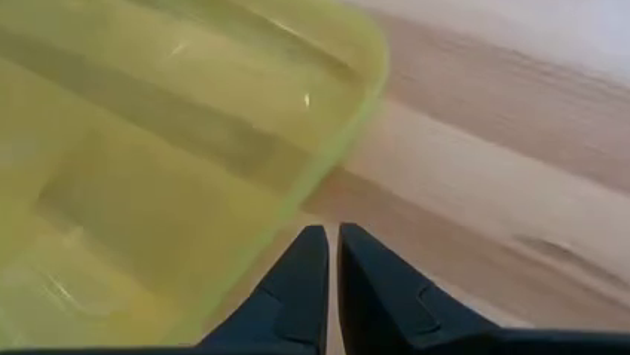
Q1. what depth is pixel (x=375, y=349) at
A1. 3 inches.

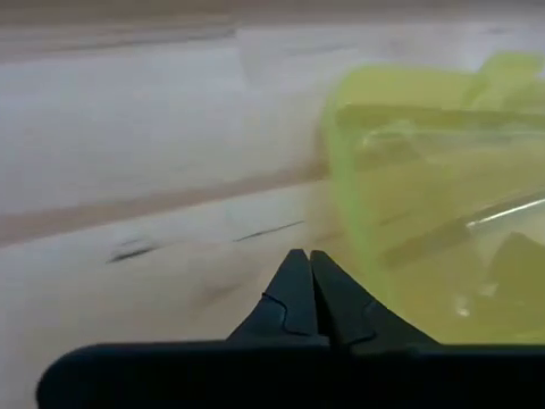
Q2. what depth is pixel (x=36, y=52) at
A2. 5 inches.

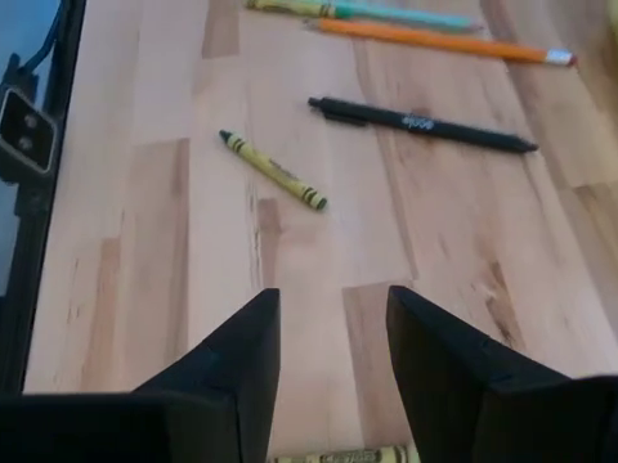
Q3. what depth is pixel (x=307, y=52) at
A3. 12 inches.

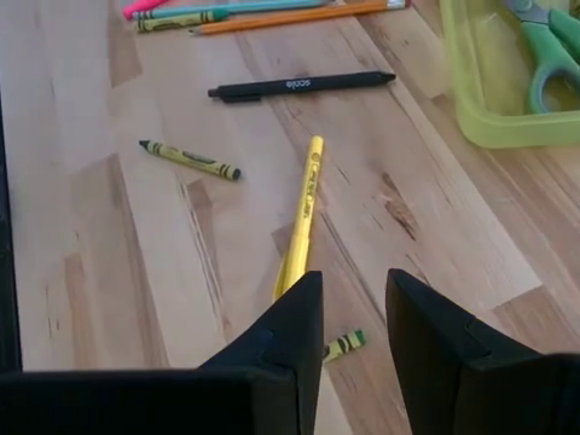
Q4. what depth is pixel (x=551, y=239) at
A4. 9 inches.

